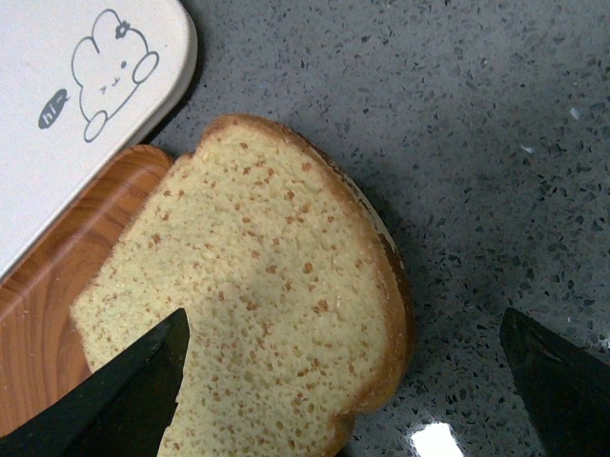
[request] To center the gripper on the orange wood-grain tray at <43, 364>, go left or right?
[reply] Left.
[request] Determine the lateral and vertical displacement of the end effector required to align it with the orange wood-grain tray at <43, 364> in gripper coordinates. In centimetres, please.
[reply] Left: 15.5 cm / down: 10.0 cm.
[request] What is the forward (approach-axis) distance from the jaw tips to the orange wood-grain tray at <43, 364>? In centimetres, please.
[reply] 6.9 cm.
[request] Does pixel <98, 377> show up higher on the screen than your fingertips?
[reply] No.
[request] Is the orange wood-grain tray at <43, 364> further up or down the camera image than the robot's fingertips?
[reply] Down.
